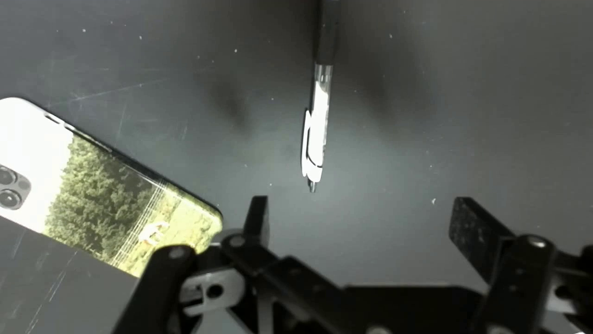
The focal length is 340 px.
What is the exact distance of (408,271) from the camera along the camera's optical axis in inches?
11.40

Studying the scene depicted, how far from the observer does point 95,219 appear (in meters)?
0.224

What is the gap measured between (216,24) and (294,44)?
4.6cm

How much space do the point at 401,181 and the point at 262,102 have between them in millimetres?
117

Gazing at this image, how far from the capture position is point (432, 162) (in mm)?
248

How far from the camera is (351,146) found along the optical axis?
235 millimetres

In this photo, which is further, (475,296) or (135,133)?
(135,133)

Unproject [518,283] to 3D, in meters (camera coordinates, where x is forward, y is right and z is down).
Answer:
(0.087, 0.057, 0.030)

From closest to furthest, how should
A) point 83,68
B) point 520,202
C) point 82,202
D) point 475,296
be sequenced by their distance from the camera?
point 475,296 → point 83,68 → point 82,202 → point 520,202

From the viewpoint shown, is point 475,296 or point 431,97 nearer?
point 475,296

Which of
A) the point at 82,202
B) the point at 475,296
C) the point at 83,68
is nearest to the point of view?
the point at 475,296

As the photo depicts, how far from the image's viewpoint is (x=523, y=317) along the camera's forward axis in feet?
0.240

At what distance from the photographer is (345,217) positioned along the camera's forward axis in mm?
258

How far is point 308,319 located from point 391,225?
7.93 inches

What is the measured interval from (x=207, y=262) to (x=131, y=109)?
13.5 centimetres

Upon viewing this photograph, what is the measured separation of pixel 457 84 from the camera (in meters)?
0.226

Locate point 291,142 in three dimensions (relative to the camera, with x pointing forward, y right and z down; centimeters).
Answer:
(22.8, -0.5, -1.7)

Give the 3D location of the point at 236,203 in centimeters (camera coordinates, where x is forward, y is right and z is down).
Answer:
(24.2, -4.4, 2.5)

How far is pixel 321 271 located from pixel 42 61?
0.233 m

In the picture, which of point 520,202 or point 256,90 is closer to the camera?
point 256,90

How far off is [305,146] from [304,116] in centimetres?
2.0

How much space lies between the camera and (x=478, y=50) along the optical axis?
21.9cm

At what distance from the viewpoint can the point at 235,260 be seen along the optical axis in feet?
0.347
